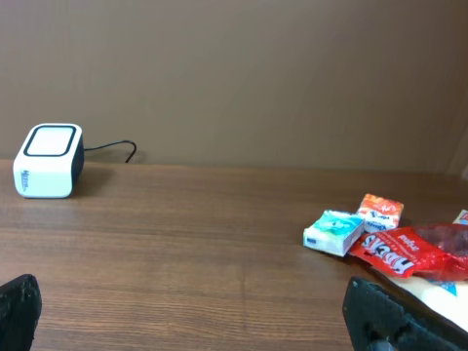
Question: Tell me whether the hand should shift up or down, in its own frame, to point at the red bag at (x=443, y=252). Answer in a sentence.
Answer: Shift down.

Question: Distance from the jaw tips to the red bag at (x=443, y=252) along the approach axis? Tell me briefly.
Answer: 0.189 metres or so.

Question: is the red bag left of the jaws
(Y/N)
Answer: N

